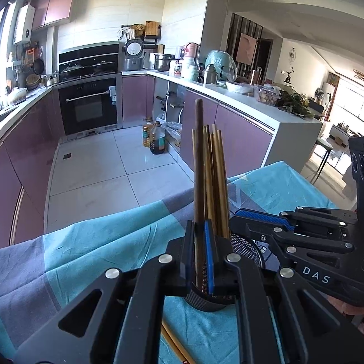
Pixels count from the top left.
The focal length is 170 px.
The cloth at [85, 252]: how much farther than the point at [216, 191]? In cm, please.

About 6.2 centimetres.

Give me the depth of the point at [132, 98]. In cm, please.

About 201.8 centimetres.

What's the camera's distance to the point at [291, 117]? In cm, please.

About 69.4 centimetres.

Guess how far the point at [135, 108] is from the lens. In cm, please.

About 213.3 centimetres.

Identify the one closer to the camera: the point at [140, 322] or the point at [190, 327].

The point at [140, 322].

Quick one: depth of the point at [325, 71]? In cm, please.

About 350.8 centimetres.

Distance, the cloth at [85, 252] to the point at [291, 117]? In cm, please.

About 94.5 centimetres.

